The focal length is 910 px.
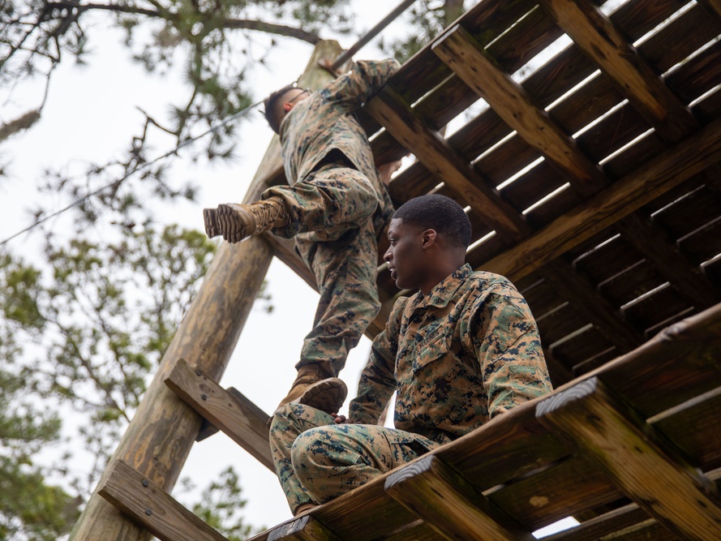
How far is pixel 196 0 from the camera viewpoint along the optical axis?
28.9 ft

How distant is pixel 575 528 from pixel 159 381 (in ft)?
10.4

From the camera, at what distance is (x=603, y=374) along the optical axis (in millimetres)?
2559

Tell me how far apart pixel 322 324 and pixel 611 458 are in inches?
99.3

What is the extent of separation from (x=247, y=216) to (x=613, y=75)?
2.14 meters

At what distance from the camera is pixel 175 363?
552 centimetres

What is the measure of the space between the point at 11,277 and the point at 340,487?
39.8 feet

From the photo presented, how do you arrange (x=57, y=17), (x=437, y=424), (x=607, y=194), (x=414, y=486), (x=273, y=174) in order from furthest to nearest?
1. (x=57, y=17)
2. (x=273, y=174)
3. (x=607, y=194)
4. (x=437, y=424)
5. (x=414, y=486)

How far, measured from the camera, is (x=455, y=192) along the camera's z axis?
559 cm

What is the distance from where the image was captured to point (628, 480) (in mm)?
2661

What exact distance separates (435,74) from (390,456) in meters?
2.67

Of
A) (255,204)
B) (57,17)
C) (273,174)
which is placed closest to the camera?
(255,204)

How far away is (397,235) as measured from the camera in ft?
13.9

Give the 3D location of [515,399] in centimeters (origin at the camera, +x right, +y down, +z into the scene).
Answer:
(53, 44, 310)

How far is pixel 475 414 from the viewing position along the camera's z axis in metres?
3.61

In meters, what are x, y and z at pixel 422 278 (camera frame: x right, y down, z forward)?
(0.28, 0.04, 4.11)

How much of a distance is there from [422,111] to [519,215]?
0.87 m

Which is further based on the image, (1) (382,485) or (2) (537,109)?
(2) (537,109)

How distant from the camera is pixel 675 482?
2640mm

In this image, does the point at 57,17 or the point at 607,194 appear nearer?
the point at 607,194

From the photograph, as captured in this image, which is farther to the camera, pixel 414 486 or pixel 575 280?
pixel 575 280

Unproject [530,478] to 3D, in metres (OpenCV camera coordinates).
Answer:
(0.55, 0.67, 2.91)

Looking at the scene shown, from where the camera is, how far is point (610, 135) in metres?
5.22
